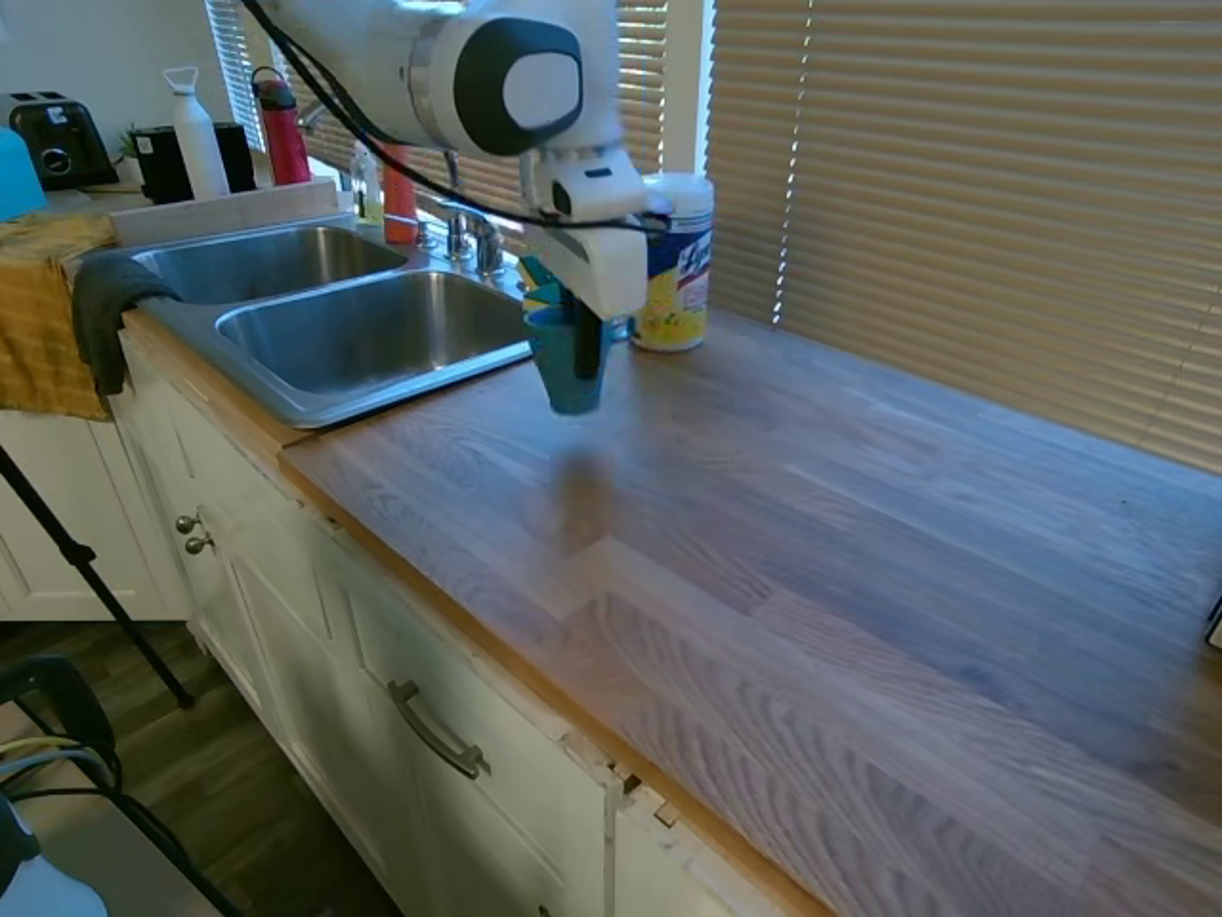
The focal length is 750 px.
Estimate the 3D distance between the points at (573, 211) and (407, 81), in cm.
14.0
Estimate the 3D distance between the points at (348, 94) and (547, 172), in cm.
15.2
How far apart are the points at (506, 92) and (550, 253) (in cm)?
20.3
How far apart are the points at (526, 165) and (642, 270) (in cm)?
12.7
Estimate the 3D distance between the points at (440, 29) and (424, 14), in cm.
3.6
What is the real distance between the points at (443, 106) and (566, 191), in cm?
11.0
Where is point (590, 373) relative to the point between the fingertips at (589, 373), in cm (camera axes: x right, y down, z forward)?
0.2, 0.1, -1.0
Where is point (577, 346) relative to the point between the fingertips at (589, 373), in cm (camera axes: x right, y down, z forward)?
-1.0, -2.2, -2.7
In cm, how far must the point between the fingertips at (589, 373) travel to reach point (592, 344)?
4.0
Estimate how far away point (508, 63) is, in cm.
47.8
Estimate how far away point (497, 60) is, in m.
0.476
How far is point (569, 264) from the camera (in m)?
0.643
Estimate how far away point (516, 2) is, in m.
0.495
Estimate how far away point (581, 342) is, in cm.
69.5
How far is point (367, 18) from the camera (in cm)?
52.7
